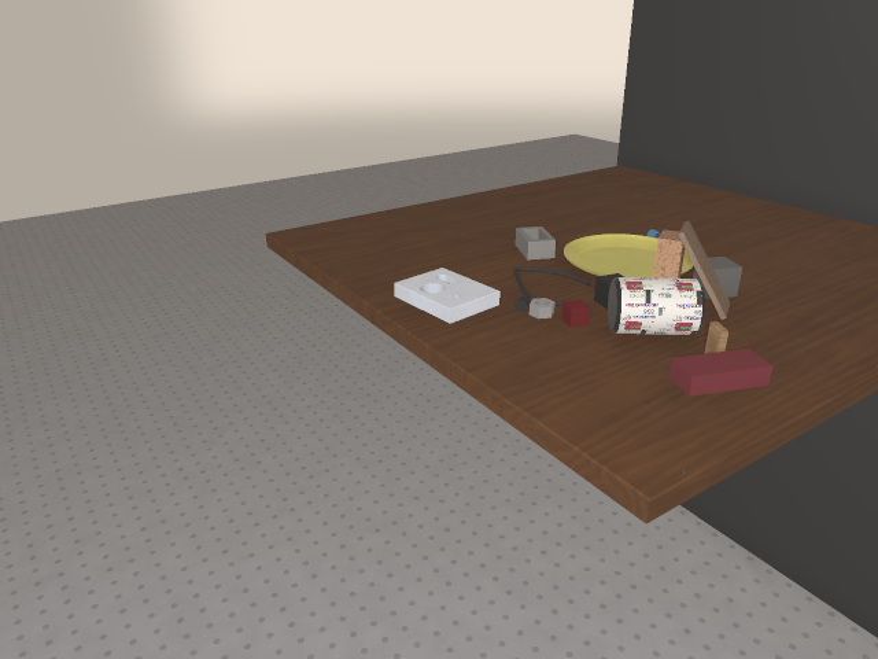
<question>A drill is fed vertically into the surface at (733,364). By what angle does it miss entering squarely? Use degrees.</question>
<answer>2</answer>
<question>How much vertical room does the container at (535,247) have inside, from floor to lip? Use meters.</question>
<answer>0.023</answer>
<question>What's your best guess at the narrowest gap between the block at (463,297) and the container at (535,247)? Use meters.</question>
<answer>0.168</answer>
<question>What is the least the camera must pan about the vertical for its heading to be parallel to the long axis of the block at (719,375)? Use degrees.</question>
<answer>78</answer>
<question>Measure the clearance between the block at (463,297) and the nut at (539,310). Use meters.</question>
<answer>0.049</answer>
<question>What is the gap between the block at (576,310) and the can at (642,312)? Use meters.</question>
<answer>0.027</answer>
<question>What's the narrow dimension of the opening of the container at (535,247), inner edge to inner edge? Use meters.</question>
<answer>0.031</answer>
